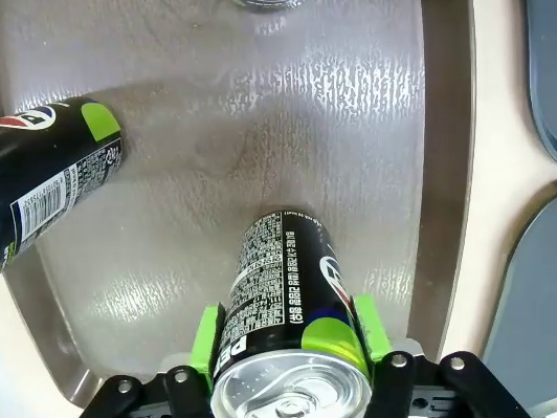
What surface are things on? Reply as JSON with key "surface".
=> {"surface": "metal tray"}
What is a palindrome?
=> A palindrome is a word or phrase that reads the same forwards and backwards.
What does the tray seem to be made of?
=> Shiny grey metal
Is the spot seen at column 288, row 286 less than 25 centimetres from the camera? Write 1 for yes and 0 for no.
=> 1
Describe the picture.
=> A gripper with bright green fingertips holds a black and green drink can over a metal tray, with another similar can lying to the left.
